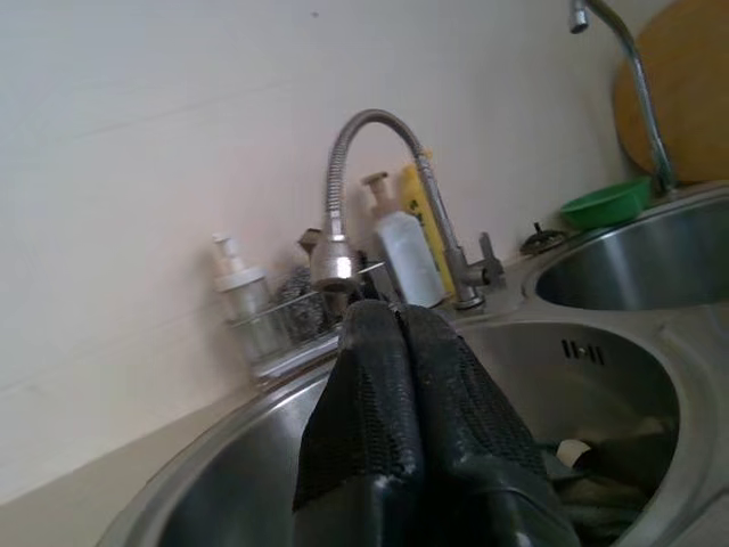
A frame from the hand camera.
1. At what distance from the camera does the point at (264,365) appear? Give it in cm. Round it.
51cm
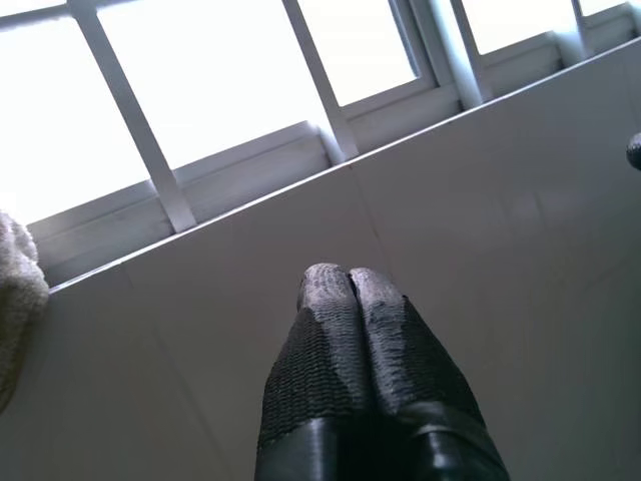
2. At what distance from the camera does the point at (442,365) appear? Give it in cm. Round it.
6cm
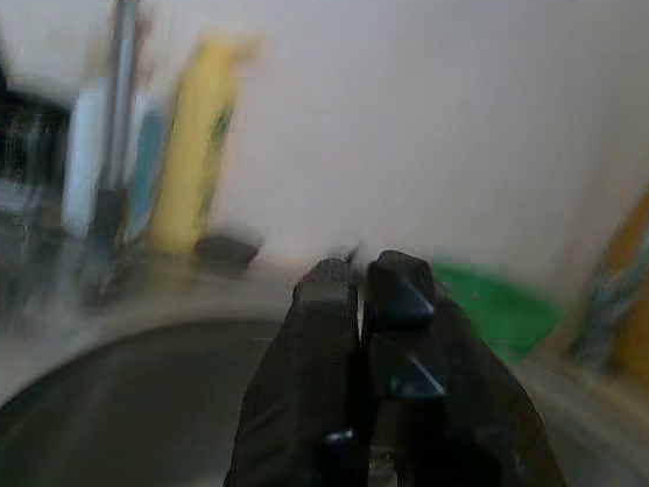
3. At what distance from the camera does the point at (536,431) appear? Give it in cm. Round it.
7cm
